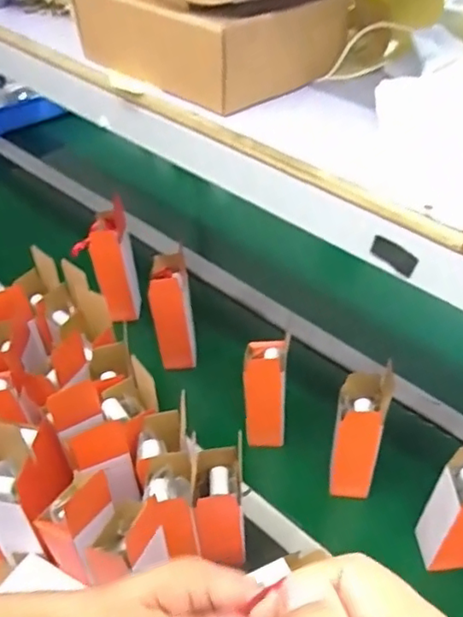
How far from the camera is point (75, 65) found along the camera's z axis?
666 millimetres

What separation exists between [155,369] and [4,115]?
1075 millimetres

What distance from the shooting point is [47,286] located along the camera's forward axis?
3.083 ft

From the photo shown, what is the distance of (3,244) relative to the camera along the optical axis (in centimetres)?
175.5

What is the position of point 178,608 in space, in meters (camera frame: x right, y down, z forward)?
(-0.030, 0.167, 0.308)

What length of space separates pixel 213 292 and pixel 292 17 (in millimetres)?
717

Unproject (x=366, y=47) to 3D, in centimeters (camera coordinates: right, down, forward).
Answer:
(13.3, -24.7, 60.2)

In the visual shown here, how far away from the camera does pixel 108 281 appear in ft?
3.77

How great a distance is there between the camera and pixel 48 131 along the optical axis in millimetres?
1864

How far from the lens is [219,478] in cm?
70.1

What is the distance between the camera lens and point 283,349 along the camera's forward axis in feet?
2.79

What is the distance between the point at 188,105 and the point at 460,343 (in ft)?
2.63

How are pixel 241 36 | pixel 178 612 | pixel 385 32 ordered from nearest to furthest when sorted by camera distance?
pixel 178 612 → pixel 241 36 → pixel 385 32

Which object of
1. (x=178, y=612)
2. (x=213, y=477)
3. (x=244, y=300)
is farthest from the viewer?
(x=244, y=300)

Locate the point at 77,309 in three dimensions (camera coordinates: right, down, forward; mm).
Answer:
(-228, 7, 899)

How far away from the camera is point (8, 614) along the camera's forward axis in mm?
329

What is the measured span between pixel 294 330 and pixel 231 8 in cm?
69.1

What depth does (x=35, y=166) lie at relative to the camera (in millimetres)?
1758

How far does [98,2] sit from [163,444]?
18.71 inches

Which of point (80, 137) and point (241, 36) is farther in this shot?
point (80, 137)

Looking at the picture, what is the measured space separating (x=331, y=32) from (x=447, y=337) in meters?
0.75

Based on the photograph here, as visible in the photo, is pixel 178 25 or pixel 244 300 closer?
pixel 178 25

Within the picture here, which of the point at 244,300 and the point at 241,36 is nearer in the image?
the point at 241,36
